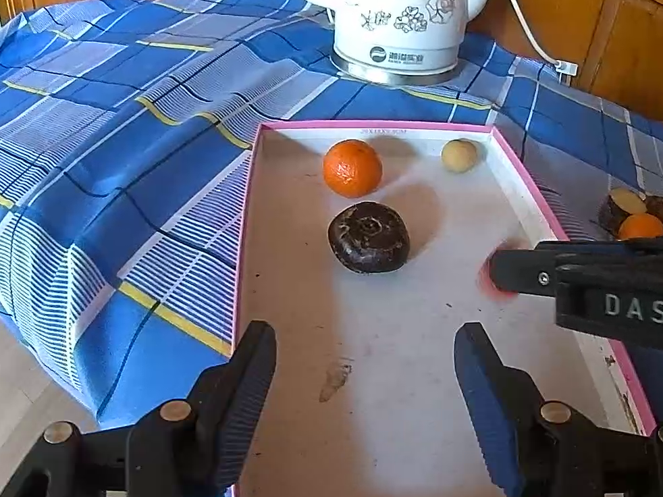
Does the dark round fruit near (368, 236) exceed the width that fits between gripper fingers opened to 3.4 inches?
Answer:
No.
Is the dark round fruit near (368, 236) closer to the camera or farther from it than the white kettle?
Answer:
closer
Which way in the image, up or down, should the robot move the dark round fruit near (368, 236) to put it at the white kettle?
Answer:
up
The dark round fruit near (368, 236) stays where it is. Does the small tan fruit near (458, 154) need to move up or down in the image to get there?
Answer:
down
